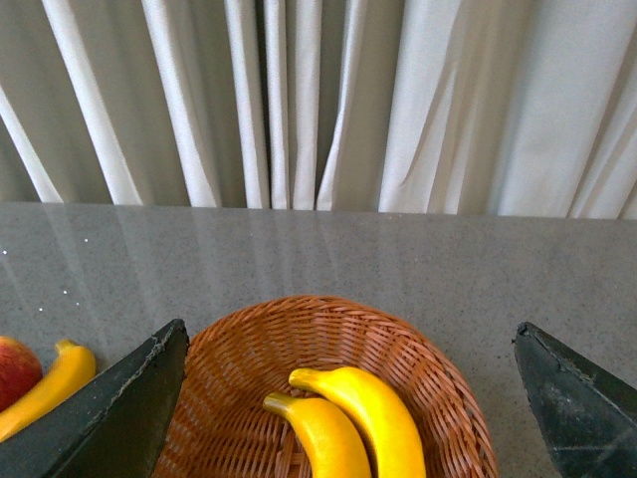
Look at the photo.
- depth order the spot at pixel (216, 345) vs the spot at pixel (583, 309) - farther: the spot at pixel (583, 309)
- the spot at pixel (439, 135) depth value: 52.8 cm
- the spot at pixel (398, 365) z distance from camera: 32.7 cm
